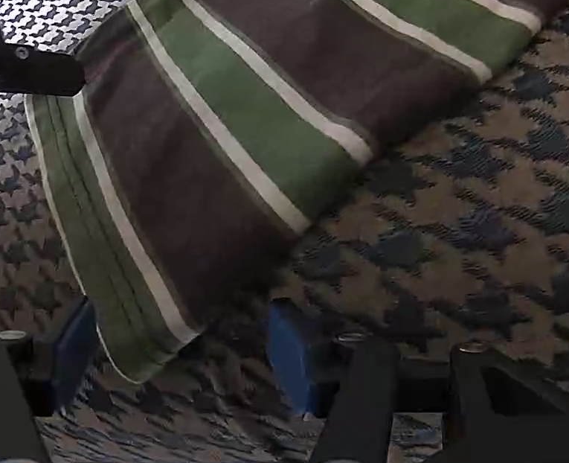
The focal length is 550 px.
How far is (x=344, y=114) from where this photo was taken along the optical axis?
0.180 meters

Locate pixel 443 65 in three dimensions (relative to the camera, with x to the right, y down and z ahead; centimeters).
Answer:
(5.4, -5.2, 17.1)

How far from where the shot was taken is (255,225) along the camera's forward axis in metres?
0.177

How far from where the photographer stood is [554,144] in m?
0.150

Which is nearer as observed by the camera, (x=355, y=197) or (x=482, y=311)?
(x=482, y=311)

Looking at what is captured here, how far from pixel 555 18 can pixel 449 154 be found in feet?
0.215

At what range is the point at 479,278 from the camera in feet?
0.481

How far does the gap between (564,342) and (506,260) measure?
2.8 cm

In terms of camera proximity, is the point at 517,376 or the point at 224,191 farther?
the point at 224,191

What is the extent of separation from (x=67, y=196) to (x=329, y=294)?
12.7 centimetres

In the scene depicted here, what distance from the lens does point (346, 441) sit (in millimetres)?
68

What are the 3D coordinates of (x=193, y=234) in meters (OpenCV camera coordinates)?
(-0.030, 0.001, 0.184)

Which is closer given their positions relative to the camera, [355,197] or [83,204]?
[355,197]

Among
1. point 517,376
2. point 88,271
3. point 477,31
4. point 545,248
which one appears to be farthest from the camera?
point 88,271

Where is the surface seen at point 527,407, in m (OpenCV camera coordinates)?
(0.039, 0.028, 0.079)

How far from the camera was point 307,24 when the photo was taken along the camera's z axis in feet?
0.683

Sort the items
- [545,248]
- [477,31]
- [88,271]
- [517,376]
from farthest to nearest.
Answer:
1. [88,271]
2. [477,31]
3. [545,248]
4. [517,376]

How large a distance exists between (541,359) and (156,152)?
157 millimetres

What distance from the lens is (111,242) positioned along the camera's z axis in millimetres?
200

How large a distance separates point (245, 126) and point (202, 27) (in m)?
0.079

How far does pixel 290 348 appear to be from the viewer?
106 millimetres

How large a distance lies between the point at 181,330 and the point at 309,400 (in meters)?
0.089

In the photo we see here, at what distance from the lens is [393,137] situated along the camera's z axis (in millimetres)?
173
